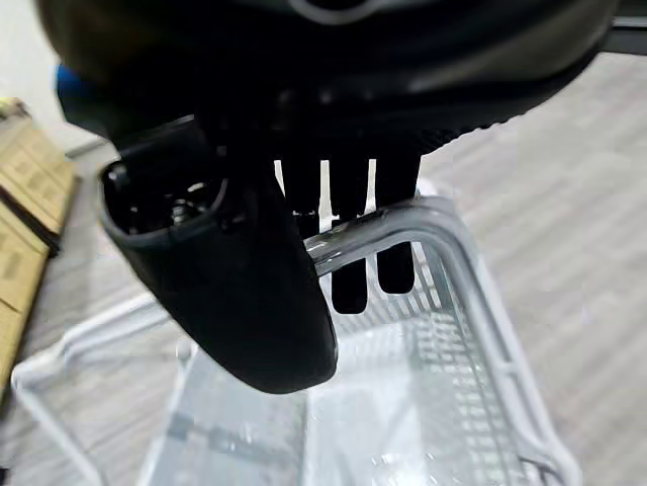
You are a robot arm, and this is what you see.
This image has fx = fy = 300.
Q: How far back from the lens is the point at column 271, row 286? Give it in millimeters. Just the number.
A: 66
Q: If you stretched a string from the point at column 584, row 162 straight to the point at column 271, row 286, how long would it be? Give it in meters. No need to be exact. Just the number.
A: 1.16
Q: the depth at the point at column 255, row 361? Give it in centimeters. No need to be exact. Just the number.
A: 8
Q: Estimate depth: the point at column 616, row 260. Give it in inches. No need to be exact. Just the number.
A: 26
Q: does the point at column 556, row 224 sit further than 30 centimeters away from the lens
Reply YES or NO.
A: YES.
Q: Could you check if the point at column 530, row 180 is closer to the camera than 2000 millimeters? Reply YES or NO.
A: YES.
